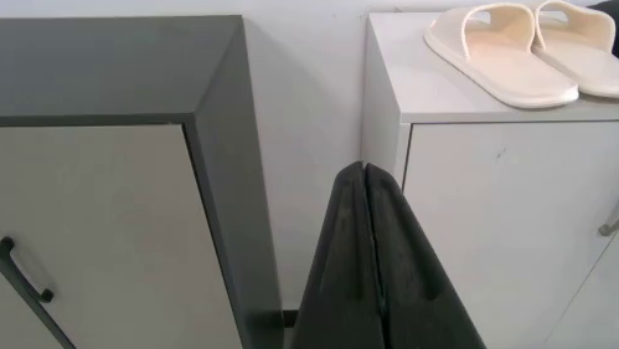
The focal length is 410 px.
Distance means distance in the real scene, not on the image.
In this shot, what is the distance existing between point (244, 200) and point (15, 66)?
276mm

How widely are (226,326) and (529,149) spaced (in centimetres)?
40.9

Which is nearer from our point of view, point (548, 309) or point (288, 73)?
point (548, 309)

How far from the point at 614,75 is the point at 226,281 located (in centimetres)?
43.0

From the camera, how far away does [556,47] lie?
0.393 meters

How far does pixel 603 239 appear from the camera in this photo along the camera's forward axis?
42.4 cm

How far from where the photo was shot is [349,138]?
0.675 metres

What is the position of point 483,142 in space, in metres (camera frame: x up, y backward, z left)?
(0.027, -0.347, -0.149)

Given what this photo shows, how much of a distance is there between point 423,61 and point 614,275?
347mm

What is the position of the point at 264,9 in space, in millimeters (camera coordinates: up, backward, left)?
(218, -559, 59)

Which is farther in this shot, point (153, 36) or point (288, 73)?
point (288, 73)

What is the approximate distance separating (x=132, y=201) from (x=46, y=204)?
0.282 feet

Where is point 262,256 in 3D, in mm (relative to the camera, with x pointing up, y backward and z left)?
(-133, -661, 76)

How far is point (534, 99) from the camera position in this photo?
320mm

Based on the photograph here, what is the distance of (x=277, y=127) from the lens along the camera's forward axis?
67.4 centimetres

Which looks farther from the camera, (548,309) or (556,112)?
(548,309)

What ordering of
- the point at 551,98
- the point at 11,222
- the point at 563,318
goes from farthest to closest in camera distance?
the point at 563,318, the point at 11,222, the point at 551,98

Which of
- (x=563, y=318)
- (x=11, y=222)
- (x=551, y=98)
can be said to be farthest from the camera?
(x=563, y=318)

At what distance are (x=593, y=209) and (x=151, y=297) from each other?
0.496 meters

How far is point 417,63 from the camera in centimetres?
41.1

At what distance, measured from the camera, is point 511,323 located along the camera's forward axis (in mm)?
522

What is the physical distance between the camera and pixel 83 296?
49.3 centimetres

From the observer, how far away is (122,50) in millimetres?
458
